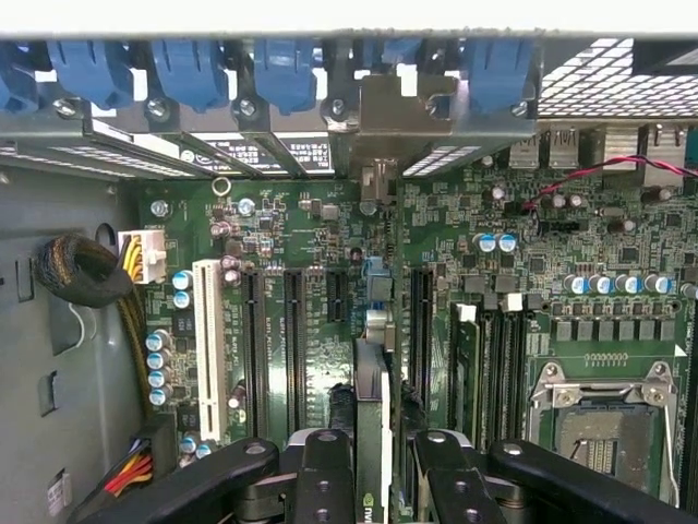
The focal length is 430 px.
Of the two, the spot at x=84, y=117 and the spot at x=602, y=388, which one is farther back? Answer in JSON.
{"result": "spot at x=602, y=388"}
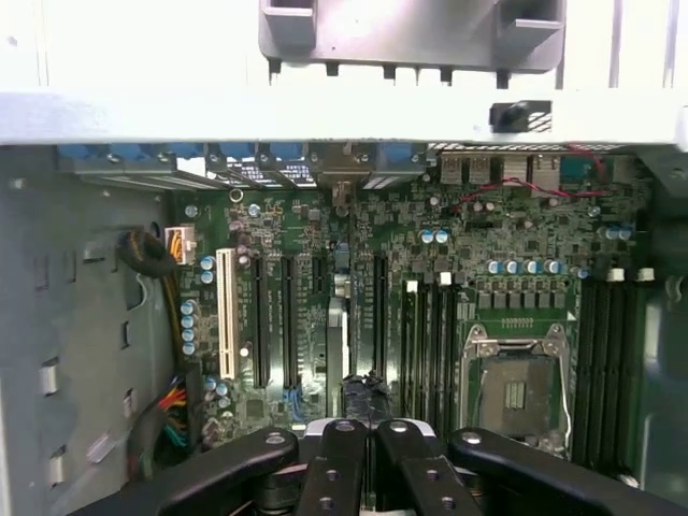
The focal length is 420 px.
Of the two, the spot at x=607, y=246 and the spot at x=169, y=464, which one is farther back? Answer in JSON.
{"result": "spot at x=607, y=246"}
